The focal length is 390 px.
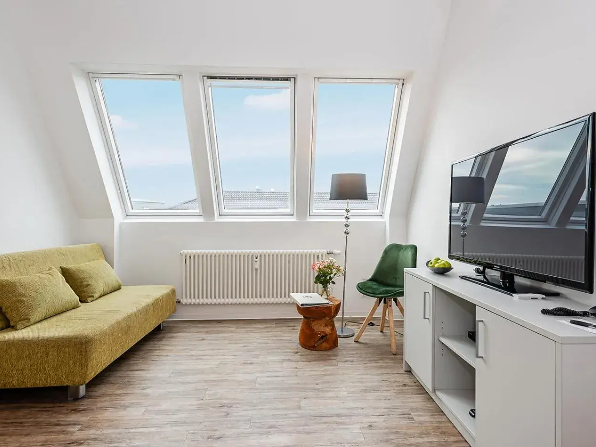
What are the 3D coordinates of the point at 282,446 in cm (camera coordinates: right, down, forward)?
(-8, 112, 193)

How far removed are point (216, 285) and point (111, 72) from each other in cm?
241

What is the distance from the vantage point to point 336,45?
346 centimetres

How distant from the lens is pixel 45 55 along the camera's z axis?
3.30 m

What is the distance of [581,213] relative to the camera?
1623mm

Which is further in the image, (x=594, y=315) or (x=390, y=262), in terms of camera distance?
(x=390, y=262)

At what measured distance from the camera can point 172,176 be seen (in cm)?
436

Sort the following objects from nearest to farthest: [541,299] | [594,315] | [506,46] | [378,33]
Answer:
[594,315]
[541,299]
[506,46]
[378,33]

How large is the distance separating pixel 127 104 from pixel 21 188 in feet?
4.33

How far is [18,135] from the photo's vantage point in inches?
126

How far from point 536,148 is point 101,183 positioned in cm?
383

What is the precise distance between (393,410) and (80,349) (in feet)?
6.42

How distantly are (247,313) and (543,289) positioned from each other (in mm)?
3053

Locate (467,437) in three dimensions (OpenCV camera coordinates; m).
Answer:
(0.86, 1.09, 2.00)

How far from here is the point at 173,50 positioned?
336 cm

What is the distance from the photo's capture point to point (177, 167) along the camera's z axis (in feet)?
14.2

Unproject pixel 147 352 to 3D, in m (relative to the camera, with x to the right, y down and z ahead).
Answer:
(-1.29, 1.11, 3.26)

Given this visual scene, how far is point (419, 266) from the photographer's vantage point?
13.0ft

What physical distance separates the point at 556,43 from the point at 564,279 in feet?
4.08

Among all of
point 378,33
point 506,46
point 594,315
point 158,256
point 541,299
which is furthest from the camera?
point 158,256

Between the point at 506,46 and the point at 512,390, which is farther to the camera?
the point at 506,46

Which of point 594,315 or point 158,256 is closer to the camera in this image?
point 594,315

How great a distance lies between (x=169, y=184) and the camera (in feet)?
14.5
